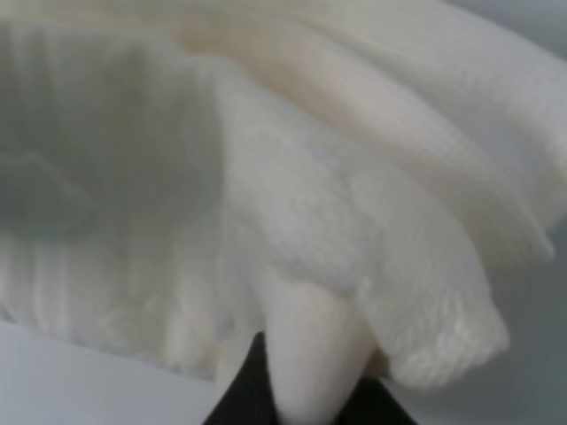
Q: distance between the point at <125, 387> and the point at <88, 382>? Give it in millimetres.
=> 20 millimetres.
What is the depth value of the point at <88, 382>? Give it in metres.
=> 0.238 metres.
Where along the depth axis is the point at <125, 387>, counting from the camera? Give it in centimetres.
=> 23.0 centimetres.
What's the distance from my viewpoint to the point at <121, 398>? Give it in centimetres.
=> 23.2 centimetres.
